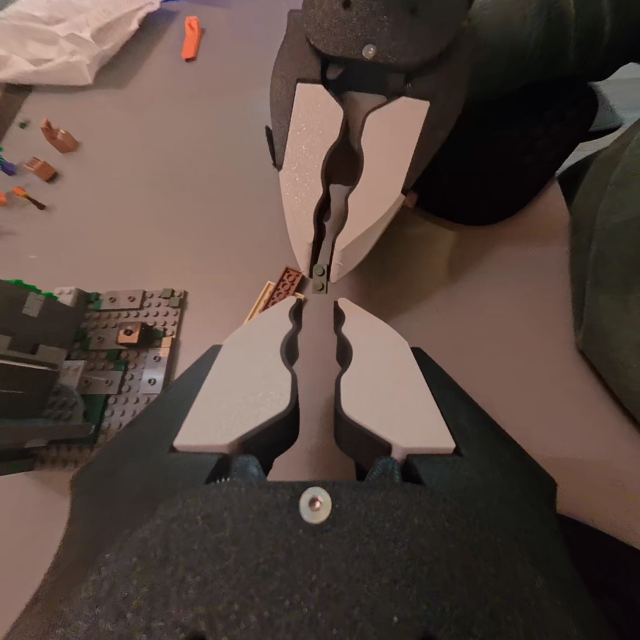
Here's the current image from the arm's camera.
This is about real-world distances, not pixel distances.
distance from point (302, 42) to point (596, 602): 28.4 cm.
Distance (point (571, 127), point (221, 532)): 32.7 cm.
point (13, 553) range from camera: 16.3 cm.
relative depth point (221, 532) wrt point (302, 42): -8.3 cm.
